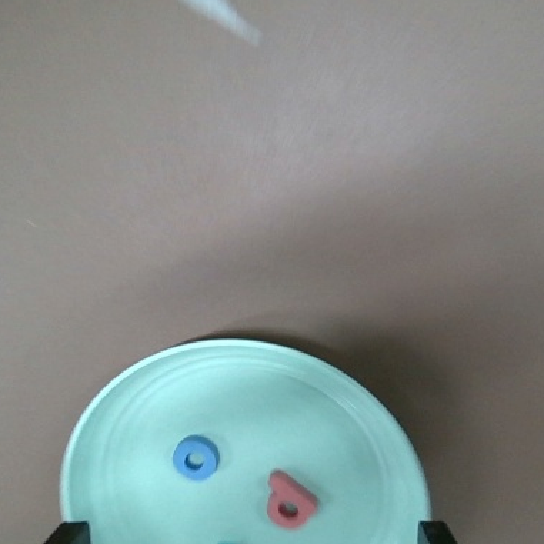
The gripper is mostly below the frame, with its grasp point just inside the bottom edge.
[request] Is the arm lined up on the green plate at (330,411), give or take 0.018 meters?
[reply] No.
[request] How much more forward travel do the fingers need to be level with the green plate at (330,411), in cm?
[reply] Roughly 13.0 centimeters.
